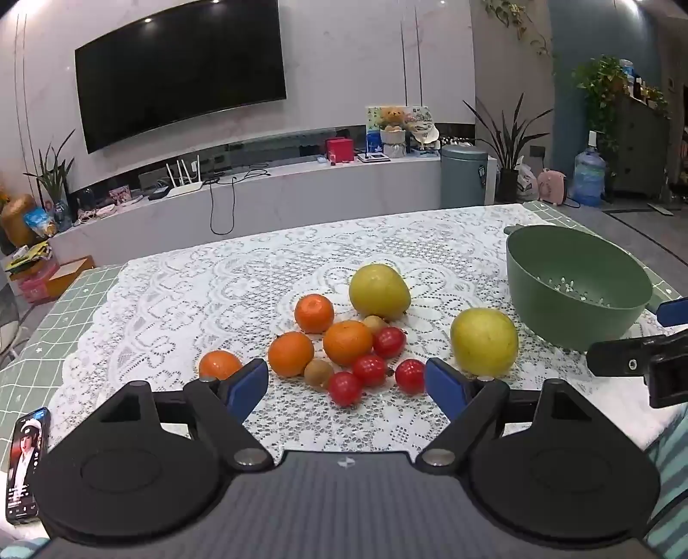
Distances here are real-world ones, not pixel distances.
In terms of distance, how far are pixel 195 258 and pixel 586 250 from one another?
2.151 feet

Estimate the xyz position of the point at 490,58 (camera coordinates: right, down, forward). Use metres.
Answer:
(0.956, -1.520, 1.560)

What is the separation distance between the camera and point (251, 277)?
0.481 m

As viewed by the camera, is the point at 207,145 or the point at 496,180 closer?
the point at 207,145

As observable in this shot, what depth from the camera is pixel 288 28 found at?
51.47 inches

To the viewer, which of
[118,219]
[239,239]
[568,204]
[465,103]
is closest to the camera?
[239,239]

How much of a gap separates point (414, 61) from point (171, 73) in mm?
1389

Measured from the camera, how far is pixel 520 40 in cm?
148.6

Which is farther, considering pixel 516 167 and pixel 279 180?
pixel 516 167

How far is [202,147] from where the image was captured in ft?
5.157

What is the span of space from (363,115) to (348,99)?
0.441 ft

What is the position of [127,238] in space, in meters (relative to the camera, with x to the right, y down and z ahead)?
(-1.232, -0.280, 1.487)

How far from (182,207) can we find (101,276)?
1.078 metres

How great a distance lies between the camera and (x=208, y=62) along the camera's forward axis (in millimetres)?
1256

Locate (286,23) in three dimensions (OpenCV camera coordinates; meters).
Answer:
(-0.325, -1.448, 1.287)

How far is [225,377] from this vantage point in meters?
0.267

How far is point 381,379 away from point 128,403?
230mm

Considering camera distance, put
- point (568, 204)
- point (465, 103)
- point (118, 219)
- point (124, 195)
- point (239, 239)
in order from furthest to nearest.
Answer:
point (568, 204) > point (465, 103) > point (124, 195) > point (118, 219) > point (239, 239)

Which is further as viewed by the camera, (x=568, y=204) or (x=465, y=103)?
(x=568, y=204)

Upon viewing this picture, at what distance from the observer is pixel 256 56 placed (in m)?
1.302

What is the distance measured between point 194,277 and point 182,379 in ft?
0.765

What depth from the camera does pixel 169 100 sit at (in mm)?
1314

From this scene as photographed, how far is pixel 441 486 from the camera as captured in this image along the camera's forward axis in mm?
50
